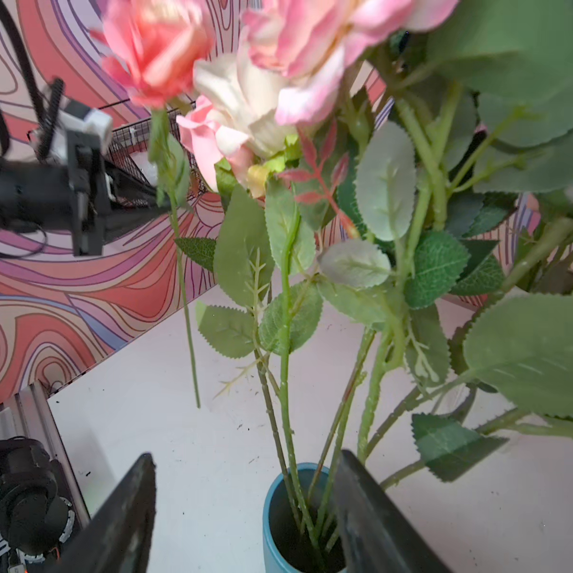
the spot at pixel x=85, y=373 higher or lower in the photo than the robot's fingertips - higher
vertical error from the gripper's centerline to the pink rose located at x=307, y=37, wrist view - up: 4 inches
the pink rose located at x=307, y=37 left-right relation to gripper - right
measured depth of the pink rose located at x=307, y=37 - 3 inches
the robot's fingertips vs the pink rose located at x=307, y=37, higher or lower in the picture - lower
